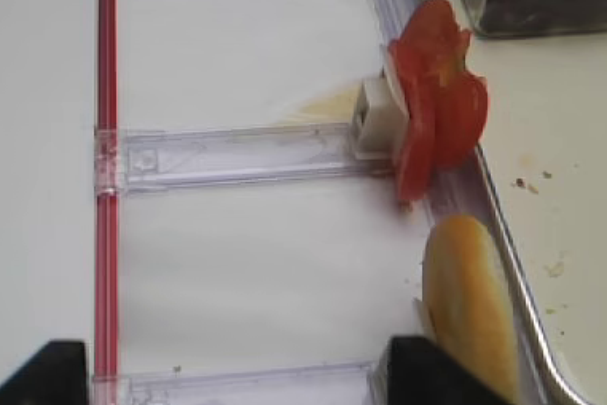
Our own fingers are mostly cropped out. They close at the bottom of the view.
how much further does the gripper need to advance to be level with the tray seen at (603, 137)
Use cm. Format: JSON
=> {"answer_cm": 29.3}
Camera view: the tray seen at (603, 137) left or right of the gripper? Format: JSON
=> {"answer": "right"}
